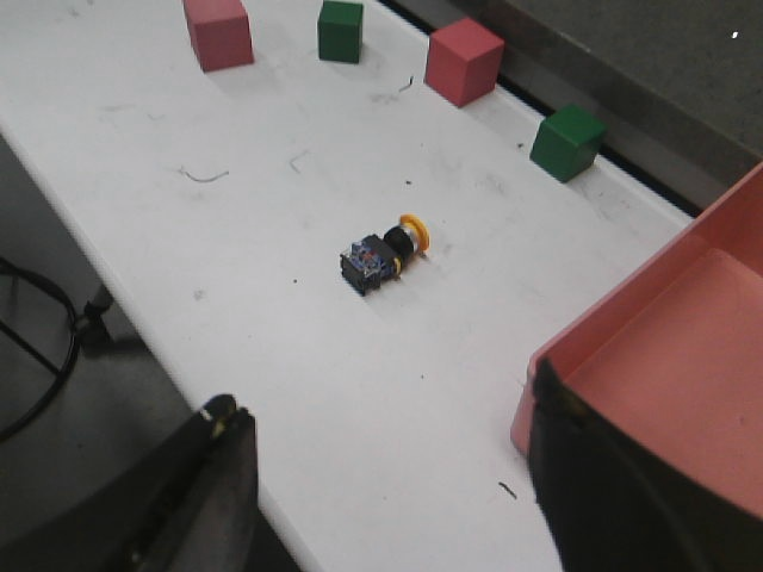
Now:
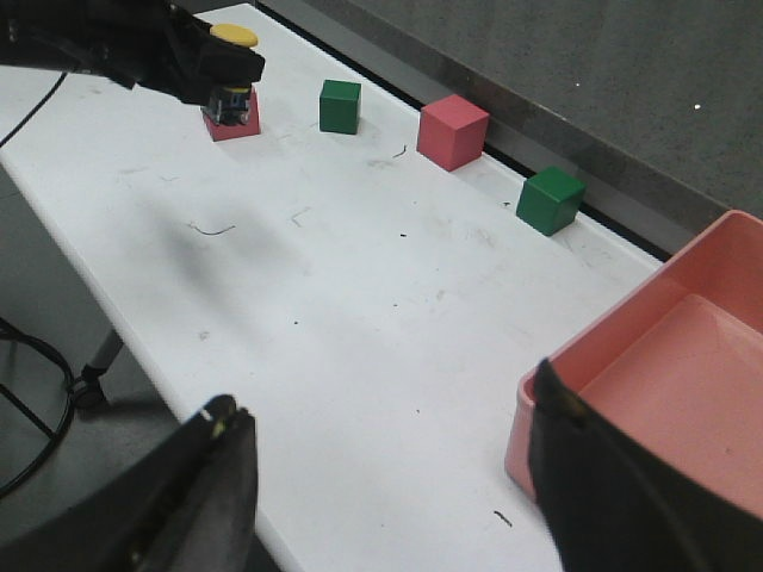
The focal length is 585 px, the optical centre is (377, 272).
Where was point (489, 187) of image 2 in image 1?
[502, 126]
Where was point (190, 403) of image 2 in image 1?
[188, 369]
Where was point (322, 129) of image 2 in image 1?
[321, 57]
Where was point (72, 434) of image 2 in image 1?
[78, 371]
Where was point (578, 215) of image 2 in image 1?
[597, 158]
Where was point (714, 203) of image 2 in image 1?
[747, 151]
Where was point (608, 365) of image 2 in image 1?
[622, 327]
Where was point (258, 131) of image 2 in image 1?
[251, 60]
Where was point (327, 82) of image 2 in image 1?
[326, 4]
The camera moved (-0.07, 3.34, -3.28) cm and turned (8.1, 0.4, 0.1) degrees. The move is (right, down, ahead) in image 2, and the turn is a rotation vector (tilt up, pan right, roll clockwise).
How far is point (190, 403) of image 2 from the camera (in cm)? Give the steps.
In image 1: (188, 369)
Lens distortion: small
Without the rotation = (188, 369) rotated by (-8.1, -0.4, -0.1) degrees = (177, 457)
Disparity in y = 457 − 403 = 54 px
Pixels from centre = 457 − 272 = 185 px
Depth = (focal length × move down − pixels from centre × move ahead) ÷ disparity = (585 × 3.34 − 185 × (-3.28)) ÷ 54 = (1953.9 − (-606.8)) ÷ 54 = 2560.7 ÷ 54 = 47.4 cm
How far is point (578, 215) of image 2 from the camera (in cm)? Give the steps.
In image 1: (597, 158)
Lens distortion: small
Without the rotation = (597, 158) rotated by (-8.1, -0.4, -0.1) degrees = (588, 242)
Disparity in y = 242 − 215 = 27 px
Pixels from centre = 242 − 272 = -30 px
Depth = (focal length × move down − pixels from centre × move ahead) ÷ disparity = (585 × 3.34 − (-30) × (-3.28)) ÷ 27 = (1953.9 − 98.4) ÷ 27 = 1855.5 ÷ 27 = 68.7 cm
